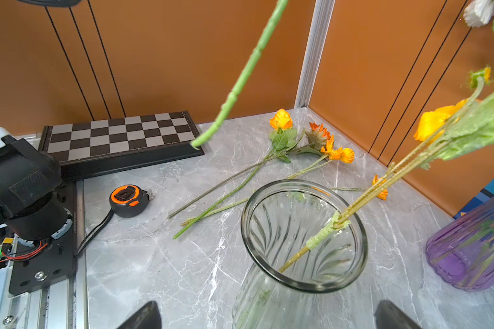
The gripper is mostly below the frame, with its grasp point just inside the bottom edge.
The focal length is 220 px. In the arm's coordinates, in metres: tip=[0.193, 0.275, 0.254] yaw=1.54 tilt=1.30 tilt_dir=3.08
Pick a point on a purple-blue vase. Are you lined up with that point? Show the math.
Purple-blue vase: pixel (480, 245)
Spot straight below the gripper: below the image
Error right in the image ≈ 0.371 m
Error up in the image ≈ 0.163 m
Image right, in the arm's axes = (cos(yaw), sin(yaw)) = (cos(1.54), sin(1.54)) = (0.031, 1.000)
Image up, in the arm's axes = (-sin(yaw), cos(yaw)) = (-1.000, 0.031)
Move = error right · image right + error up · image up = 0.371 · (0.031, 1.000) + 0.163 · (-1.000, 0.031) = (-0.151, 0.376) m
New position = tip + move = (0.193, 0.275) + (-0.151, 0.376) = (0.042, 0.651) m
Distance to move = √((-0.151)² + 0.376²) = 0.405 m
Lined up (within 0.02 m)? 0.405 ≥ 0.02, so no
